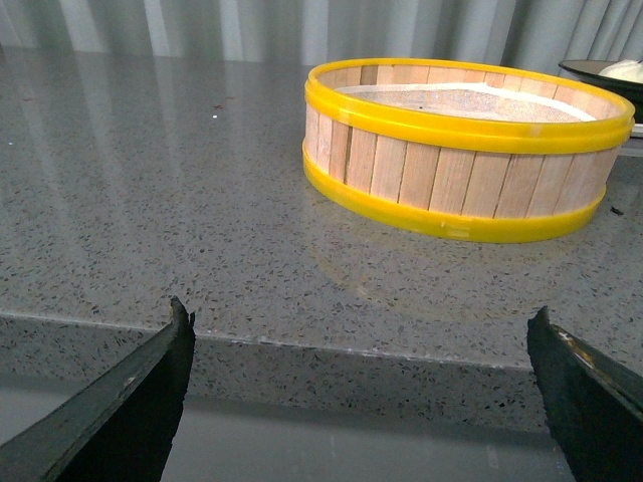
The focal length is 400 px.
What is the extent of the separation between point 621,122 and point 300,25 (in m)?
0.62

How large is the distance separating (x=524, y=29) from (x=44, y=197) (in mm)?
766

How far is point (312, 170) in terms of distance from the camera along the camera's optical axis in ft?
0.89

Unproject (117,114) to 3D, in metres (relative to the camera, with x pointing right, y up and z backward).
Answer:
(-0.210, 0.136, -0.410)

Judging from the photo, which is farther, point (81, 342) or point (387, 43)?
point (387, 43)

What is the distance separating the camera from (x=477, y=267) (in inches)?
8.06

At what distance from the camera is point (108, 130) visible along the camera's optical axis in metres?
0.37

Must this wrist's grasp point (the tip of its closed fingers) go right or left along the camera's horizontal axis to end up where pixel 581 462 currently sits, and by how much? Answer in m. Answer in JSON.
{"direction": "right", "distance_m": 0.045}

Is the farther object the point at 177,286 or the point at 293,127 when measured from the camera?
the point at 293,127

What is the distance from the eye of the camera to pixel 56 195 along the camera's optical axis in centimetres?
25.1

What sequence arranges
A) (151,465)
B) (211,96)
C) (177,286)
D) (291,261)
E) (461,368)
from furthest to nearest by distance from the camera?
(211,96) → (291,261) → (177,286) → (461,368) → (151,465)

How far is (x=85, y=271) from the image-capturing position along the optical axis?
0.609ft

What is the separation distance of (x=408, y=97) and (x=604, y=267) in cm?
23.3

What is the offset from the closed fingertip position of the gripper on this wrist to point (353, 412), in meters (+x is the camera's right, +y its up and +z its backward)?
(0.004, -0.048, -0.065)

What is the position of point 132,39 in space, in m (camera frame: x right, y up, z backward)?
(-0.355, 0.390, -0.745)

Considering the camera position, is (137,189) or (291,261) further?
(137,189)

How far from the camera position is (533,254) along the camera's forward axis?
21.8cm

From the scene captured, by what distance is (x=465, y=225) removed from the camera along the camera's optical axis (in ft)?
0.72

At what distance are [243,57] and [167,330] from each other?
754 millimetres

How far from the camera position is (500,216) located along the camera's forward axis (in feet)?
0.71

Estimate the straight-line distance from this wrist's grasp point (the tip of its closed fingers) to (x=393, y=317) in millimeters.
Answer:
72

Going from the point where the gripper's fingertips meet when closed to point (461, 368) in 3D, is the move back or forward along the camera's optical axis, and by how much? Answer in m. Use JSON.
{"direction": "forward", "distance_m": 0.050}

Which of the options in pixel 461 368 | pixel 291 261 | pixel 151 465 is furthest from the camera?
pixel 291 261

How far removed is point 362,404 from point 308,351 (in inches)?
1.35

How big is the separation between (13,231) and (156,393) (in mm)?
190

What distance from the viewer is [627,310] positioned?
181 millimetres

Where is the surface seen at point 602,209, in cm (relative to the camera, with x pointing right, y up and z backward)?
(19.2, 2.6, -27.2)
